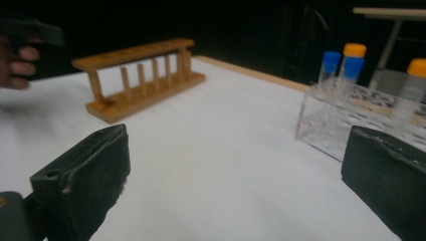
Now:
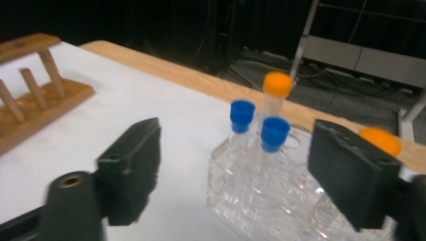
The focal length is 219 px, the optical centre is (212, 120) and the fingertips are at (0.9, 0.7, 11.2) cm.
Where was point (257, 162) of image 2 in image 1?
[344, 90]
